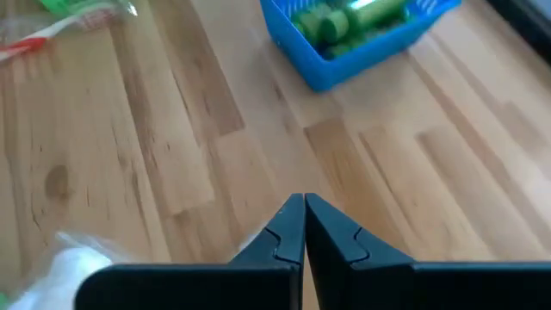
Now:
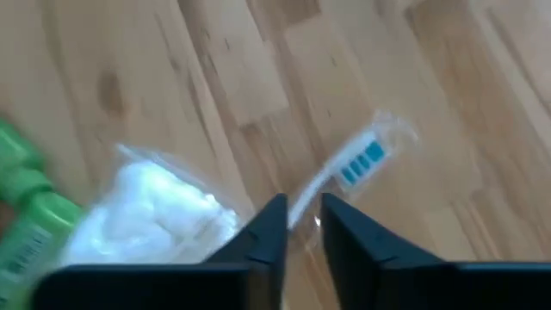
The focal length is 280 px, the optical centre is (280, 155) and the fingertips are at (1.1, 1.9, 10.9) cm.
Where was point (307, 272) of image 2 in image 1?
out of view
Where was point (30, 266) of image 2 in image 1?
out of view
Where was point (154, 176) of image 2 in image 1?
[90, 261]
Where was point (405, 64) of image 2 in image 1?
[305, 168]
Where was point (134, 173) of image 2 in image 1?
[71, 258]
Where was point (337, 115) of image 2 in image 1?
[252, 205]
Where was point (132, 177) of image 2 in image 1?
[68, 262]
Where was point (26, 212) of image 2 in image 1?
out of view
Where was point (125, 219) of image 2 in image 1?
[56, 304]
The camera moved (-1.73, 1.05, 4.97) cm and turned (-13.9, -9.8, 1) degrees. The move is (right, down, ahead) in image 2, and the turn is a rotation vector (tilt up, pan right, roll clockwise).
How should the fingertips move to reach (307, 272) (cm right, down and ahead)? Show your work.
In image 1: out of view, so can't triangulate
Depth by eye ≈ 15.1 cm
Right of the camera = (x − centre x) × depth ÷ focal length = (307 − 280) × 15.1 ÷ 280 = 1.5 cm
Down from the camera = (y − centre y) × depth ÷ focal length = (272 − 155) × 15.1 ÷ 280 = 6.3 cm
From the fingertips = (right, down, depth) − fingertips = (1.5, 6.3, 15.1) − (1.1, 1.9, 10.9) = (0.4, 4.4, 4.2) cm
If I closed now, would that point be between the fingertips? no
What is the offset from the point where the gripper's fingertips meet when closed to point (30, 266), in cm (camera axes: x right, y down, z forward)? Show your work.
In image 1: out of view, so can't triangulate
Depth by eye ≈ 14.8 cm
Right of the camera ≈ -13.4 cm
Down from the camera ≈ 6.0 cm
From the fingertips = (right, down, depth) − fingertips = (-13.4, 6.0, 14.8) − (1.1, 1.9, 10.9) = (-14.5, 4.1, 3.9) cm
If I closed now, would that point be between the fingertips? no
